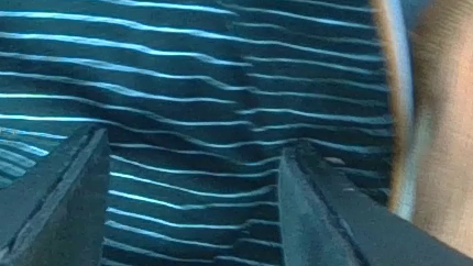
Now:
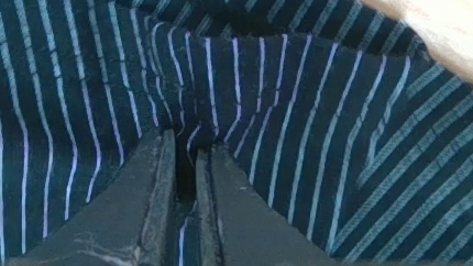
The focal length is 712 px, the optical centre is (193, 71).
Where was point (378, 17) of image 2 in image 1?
out of view
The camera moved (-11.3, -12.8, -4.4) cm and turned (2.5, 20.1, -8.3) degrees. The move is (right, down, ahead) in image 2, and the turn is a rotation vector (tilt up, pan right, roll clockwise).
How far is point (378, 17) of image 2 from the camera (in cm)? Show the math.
Same point in image 1: out of view, so can't triangulate
Estimated depth ≈ 14.8 cm
